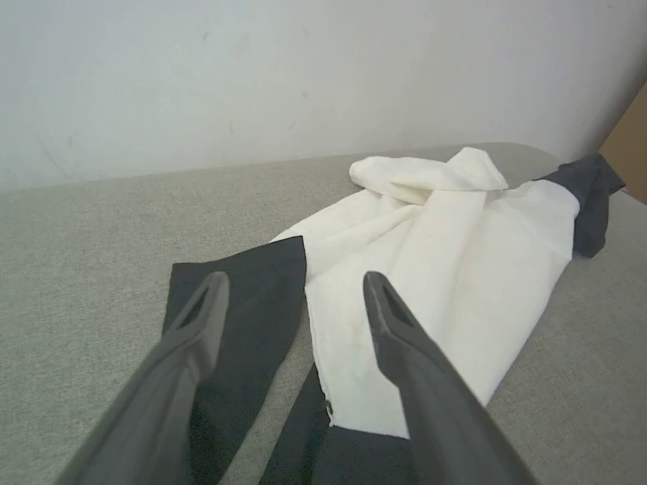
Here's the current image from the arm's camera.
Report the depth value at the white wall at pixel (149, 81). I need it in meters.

0.428 meters

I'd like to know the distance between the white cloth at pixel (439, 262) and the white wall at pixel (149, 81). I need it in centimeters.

43.5 centimeters

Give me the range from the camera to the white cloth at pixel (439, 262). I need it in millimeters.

252 millimeters

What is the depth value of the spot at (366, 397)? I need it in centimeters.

18.6 centimeters

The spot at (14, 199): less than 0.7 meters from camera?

yes

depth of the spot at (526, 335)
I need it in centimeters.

25.0 centimeters

